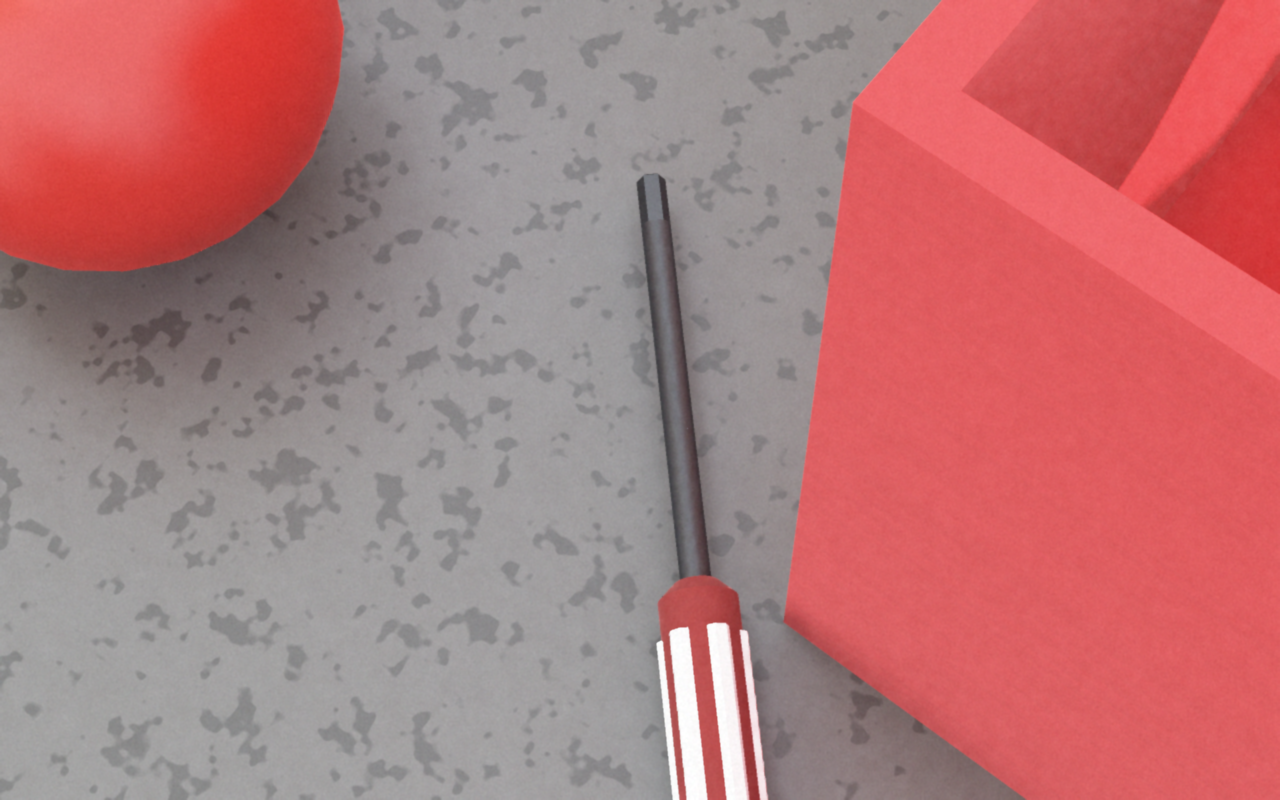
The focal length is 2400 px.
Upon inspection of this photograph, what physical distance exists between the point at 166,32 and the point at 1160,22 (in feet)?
0.518

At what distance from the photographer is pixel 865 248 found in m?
0.287

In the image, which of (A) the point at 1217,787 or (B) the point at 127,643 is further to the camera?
(B) the point at 127,643

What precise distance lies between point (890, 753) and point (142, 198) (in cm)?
15.6

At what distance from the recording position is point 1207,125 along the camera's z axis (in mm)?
425

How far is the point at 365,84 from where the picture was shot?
464 mm

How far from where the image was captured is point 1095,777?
37.4cm

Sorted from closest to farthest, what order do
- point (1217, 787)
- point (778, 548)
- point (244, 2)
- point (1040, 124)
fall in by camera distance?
point (1040, 124) < point (1217, 787) < point (244, 2) < point (778, 548)

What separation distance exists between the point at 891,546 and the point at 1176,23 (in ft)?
0.283

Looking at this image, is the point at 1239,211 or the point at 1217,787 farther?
the point at 1239,211

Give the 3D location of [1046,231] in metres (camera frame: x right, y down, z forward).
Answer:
(0.043, -0.018, 0.256)

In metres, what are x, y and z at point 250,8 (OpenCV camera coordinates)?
(-0.064, -0.064, 0.395)

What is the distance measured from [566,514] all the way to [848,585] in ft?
0.213

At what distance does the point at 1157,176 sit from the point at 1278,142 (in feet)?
0.173

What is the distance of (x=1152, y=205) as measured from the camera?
42.7 centimetres

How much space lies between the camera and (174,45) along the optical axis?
38.8 centimetres

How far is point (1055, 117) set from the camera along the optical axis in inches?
12.32

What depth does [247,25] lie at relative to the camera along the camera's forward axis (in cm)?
39.4

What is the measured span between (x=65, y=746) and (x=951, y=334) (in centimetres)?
19.2

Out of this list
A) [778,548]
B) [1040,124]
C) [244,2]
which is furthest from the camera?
[778,548]

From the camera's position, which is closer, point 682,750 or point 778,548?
point 682,750

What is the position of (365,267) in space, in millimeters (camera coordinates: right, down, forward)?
(-51, -25, 447)

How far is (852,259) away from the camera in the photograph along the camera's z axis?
0.292 meters
